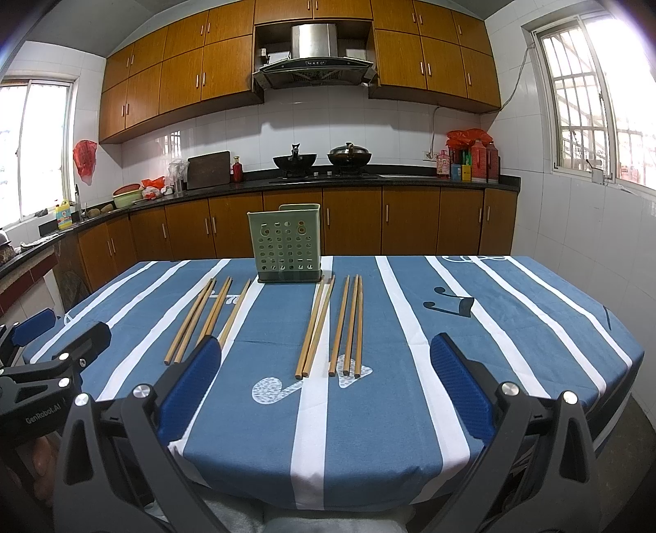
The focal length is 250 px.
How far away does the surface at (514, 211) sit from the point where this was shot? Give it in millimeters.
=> About 1601 millimeters
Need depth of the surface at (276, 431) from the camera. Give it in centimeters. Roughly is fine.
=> About 20 centimeters
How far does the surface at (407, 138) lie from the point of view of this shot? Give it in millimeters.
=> About 1935 millimeters
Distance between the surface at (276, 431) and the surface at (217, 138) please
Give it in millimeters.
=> About 2322 millimeters
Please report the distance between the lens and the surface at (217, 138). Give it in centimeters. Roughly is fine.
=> About 188 centimeters
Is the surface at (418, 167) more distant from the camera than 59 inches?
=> Yep
